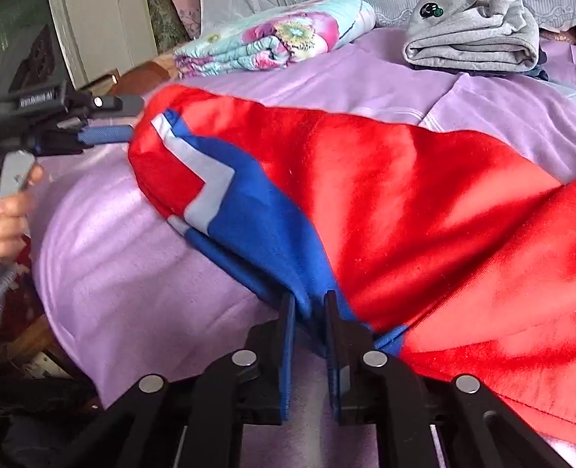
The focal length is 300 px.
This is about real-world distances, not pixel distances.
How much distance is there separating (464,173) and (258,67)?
21.44 inches

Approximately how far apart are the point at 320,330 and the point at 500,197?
12.2 cm

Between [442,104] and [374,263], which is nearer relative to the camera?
[374,263]

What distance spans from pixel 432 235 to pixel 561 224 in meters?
0.08

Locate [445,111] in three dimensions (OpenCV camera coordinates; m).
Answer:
(0.156, -0.122, 0.255)

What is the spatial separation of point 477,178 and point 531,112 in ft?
0.74

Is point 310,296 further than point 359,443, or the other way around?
point 310,296

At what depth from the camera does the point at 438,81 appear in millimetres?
354

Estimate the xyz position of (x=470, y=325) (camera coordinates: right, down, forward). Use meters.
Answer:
(0.076, 0.039, 0.107)

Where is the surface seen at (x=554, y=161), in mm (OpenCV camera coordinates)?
(217, -58, 171)

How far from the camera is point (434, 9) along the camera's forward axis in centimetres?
38.4

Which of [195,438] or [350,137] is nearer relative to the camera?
[195,438]

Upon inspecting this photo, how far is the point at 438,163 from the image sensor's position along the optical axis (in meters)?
0.17

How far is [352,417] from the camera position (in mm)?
67

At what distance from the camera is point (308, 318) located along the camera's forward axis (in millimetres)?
124

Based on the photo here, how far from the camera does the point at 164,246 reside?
0.625 ft

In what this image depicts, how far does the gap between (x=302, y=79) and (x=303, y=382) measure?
448 mm

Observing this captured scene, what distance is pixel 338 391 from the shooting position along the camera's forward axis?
2.85 inches

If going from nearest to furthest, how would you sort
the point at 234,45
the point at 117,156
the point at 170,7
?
1. the point at 117,156
2. the point at 234,45
3. the point at 170,7

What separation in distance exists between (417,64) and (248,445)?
1.774 ft

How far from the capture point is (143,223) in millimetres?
229

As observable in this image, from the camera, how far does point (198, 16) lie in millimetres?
1296

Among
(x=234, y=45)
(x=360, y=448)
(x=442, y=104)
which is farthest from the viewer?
(x=234, y=45)
